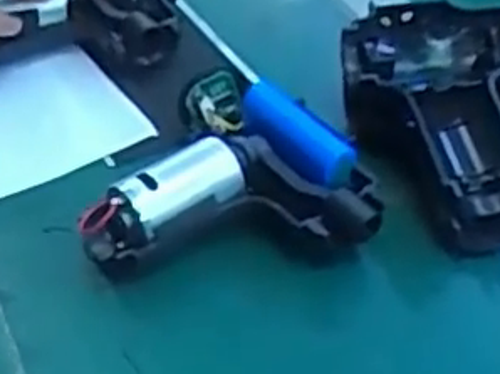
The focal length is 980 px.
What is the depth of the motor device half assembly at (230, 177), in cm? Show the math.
Edges: (78, 221), (372, 183)
True size ≈ 14.9 cm
Size in the image = √((372 − 78)² + (221 − 183)²) = 296 px
Depth = focal length × true size / size in the image = 980 × 14.9 / 296 = 49.3 cm
